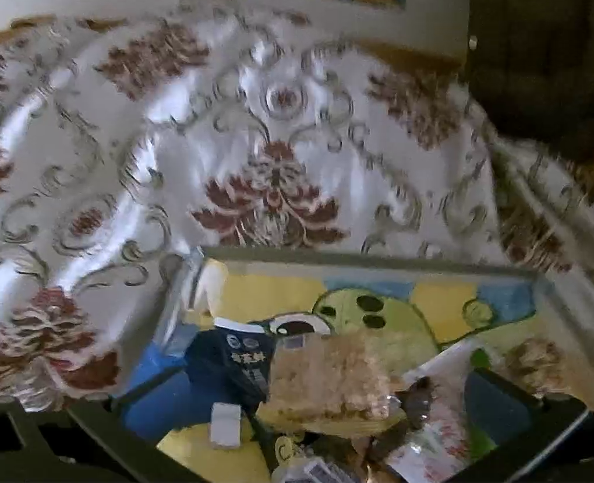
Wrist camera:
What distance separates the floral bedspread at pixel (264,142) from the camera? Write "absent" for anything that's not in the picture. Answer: Around 20.3 in
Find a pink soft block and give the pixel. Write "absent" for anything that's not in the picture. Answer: absent
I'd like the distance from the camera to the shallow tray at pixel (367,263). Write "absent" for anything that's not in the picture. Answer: Around 16.2 in
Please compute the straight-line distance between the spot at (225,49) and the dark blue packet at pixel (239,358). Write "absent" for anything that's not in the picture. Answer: Around 17.8 in
